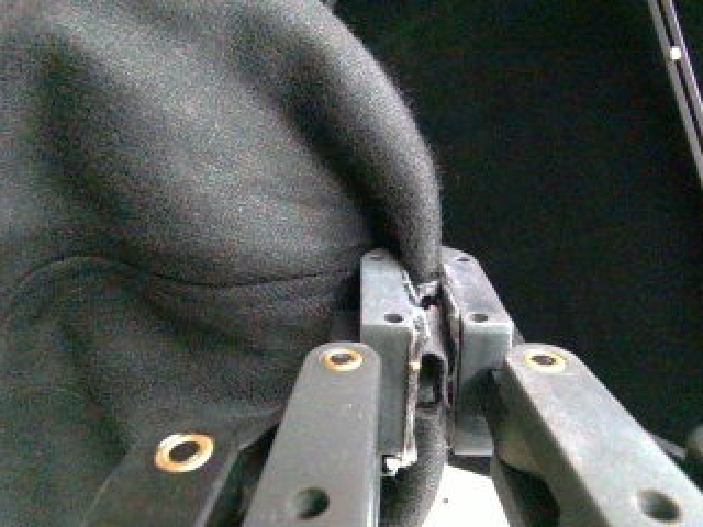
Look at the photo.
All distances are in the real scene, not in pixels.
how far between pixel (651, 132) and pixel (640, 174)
3.6 in
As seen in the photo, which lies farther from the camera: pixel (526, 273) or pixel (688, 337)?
Pixel (526, 273)
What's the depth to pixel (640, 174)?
40.2 in
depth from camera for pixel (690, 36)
36.7 in
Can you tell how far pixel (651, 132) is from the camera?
39.4 in
